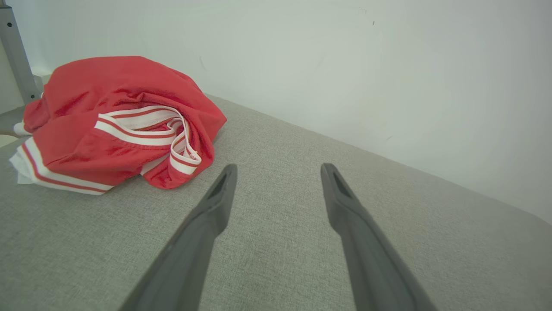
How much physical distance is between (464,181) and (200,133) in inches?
31.85

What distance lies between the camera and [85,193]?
0.210 metres

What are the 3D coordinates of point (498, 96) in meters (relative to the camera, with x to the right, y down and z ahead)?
(0.586, -0.179, 0.515)

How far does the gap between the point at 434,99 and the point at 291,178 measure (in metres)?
0.515

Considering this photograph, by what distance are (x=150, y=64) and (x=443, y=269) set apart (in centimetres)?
44.5

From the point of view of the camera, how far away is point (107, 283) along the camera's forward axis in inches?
6.38

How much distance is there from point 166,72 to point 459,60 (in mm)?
658

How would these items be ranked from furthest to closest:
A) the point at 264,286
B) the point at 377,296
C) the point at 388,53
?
1. the point at 388,53
2. the point at 264,286
3. the point at 377,296

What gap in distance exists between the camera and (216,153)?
12.11 inches

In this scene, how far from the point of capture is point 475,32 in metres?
0.460

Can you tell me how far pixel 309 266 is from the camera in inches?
8.37

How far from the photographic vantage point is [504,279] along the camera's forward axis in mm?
262

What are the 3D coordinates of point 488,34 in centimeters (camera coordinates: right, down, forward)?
(50.0, -30.8, 45.4)

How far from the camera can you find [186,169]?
227 millimetres

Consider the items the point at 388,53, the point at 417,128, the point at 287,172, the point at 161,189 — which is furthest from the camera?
the point at 417,128

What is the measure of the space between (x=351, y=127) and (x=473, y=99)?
1.048 ft

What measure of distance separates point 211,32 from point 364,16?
1.305 ft

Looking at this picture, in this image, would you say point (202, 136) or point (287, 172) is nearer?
point (202, 136)

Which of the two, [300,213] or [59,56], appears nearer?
[300,213]

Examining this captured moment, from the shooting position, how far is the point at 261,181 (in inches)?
11.27

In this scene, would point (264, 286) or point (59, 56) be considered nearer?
point (264, 286)

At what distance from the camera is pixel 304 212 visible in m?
0.265

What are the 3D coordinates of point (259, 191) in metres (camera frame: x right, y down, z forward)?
(-0.021, 0.035, 0.270)
